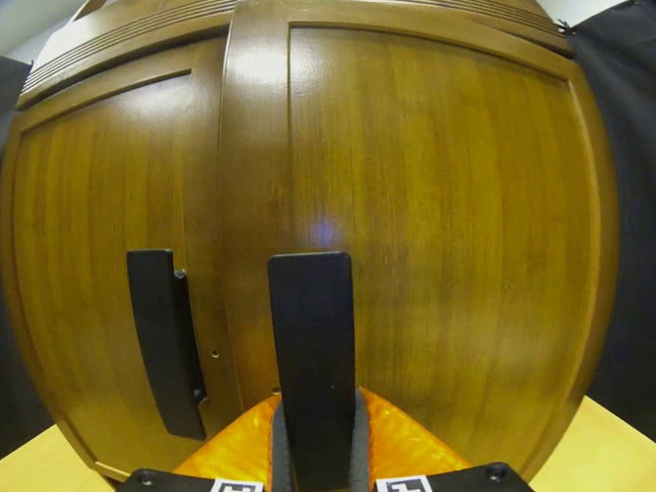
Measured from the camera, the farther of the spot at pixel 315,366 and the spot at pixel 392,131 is the spot at pixel 392,131.
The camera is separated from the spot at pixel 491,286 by 17 cm.
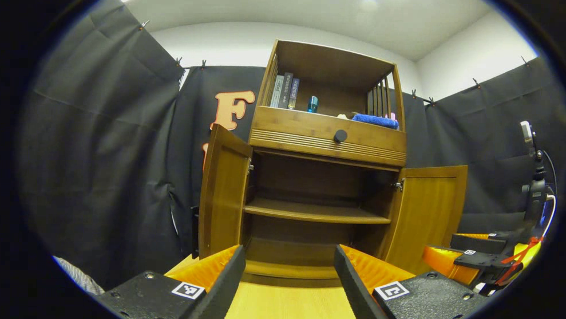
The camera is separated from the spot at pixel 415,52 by 31 cm.
